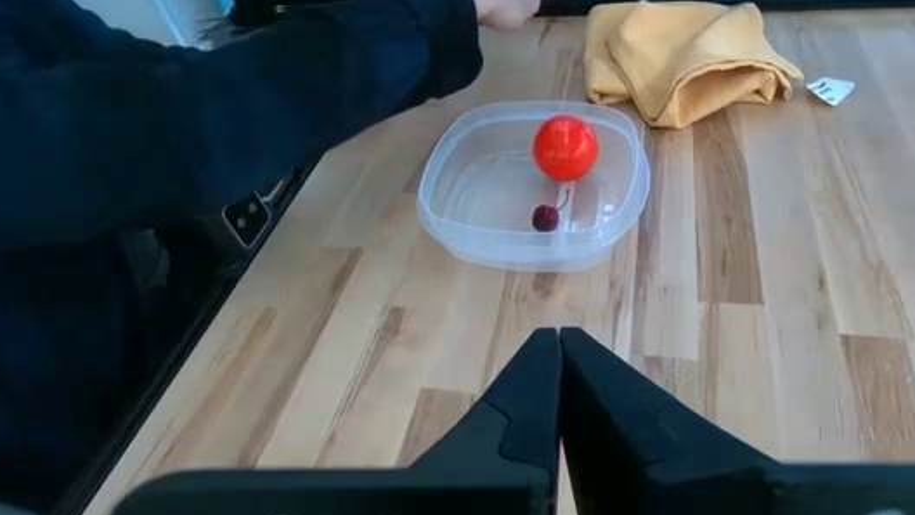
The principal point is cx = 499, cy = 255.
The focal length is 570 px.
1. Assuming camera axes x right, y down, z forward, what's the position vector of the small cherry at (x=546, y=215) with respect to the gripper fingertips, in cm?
2.0, -4.9, 34.0
